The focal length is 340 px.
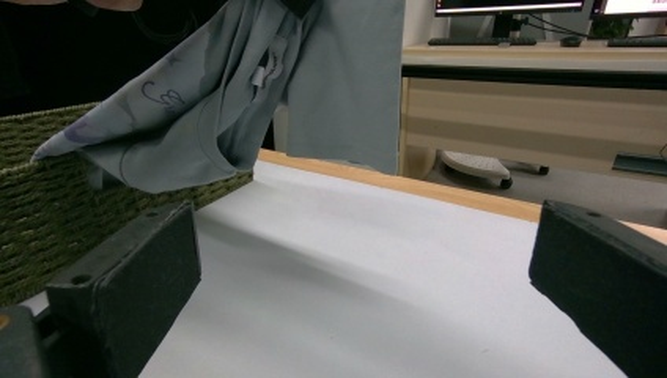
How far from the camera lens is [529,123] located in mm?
1301

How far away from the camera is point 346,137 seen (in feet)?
0.940

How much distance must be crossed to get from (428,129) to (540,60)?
49.7 cm

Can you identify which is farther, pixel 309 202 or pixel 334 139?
pixel 309 202

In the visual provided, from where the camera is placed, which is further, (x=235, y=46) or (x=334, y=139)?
(x=334, y=139)

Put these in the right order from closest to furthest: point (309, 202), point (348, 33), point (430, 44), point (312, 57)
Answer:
point (348, 33)
point (312, 57)
point (309, 202)
point (430, 44)

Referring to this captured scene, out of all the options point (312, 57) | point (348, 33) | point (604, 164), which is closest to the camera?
point (348, 33)

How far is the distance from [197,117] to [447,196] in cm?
38.8

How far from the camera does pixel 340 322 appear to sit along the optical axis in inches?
11.17

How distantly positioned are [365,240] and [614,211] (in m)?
1.763

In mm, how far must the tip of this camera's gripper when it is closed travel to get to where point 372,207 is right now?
352

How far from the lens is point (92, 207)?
35.2cm

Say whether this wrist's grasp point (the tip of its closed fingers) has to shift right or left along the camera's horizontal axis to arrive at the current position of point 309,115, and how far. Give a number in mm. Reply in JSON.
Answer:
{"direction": "left", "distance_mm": 29}

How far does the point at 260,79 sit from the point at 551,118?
1323 mm

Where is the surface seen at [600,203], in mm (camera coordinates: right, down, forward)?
(1317, 76, 1671)

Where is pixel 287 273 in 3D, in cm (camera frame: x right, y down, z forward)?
(-4.6, 8.5, 34.3)

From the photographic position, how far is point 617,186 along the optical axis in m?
1.833

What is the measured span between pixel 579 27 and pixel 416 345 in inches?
77.21

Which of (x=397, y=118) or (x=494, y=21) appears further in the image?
(x=494, y=21)

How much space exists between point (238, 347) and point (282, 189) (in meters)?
0.281

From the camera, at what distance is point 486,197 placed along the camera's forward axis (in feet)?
1.721

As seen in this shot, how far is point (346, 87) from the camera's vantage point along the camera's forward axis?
0.890ft

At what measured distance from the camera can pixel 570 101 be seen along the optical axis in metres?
1.201

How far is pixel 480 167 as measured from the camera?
6.121 ft

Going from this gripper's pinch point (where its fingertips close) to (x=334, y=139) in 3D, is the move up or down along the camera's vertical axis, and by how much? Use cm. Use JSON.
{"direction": "up", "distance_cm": 4.8}

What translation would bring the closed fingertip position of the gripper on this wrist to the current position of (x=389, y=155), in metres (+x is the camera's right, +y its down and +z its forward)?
(0.036, -0.033, 0.161)

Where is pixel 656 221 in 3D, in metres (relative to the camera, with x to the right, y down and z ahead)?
(1.440, 0.145, 1.511)
